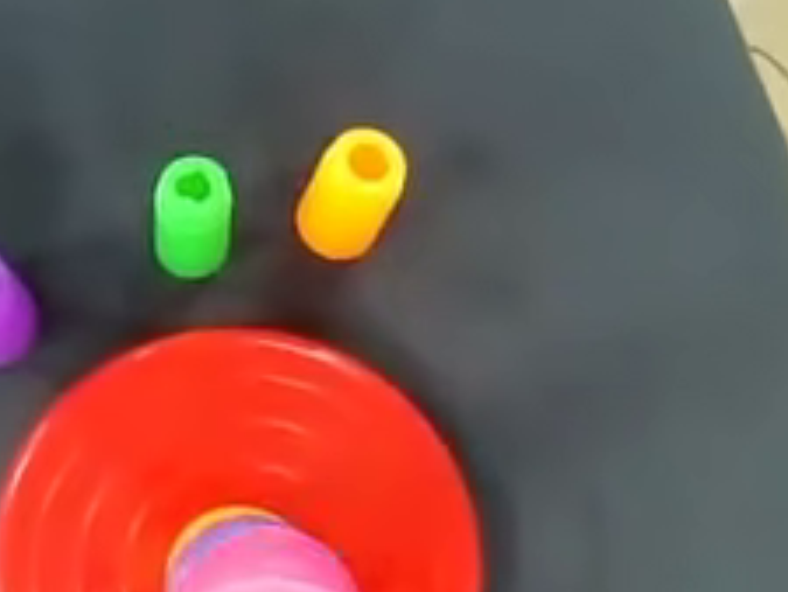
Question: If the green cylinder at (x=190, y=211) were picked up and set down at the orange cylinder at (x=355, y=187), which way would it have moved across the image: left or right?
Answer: right

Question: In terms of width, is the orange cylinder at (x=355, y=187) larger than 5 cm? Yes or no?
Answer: No.

